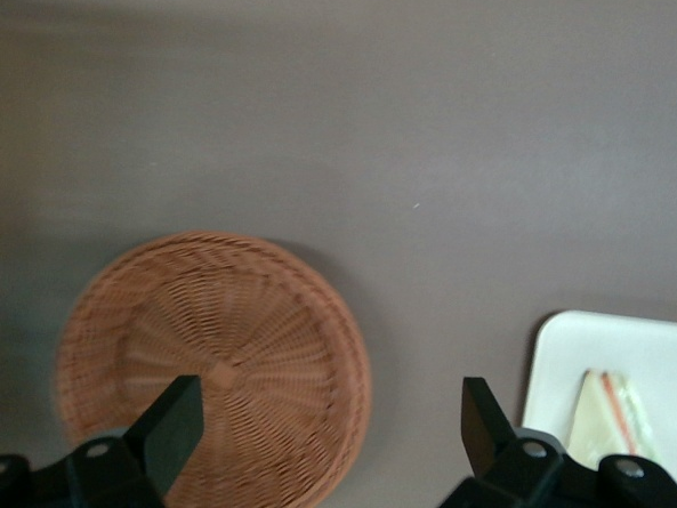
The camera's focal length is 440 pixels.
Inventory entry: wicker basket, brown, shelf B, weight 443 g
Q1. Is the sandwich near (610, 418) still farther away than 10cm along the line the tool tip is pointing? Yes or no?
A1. Yes

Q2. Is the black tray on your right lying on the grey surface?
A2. The tray is white, not black.

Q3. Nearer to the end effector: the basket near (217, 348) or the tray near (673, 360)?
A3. The basket

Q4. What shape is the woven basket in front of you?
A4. The woven basket is round.

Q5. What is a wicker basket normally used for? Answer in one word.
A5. Storage

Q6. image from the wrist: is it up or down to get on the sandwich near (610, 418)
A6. Down

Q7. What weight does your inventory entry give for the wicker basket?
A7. 443 g

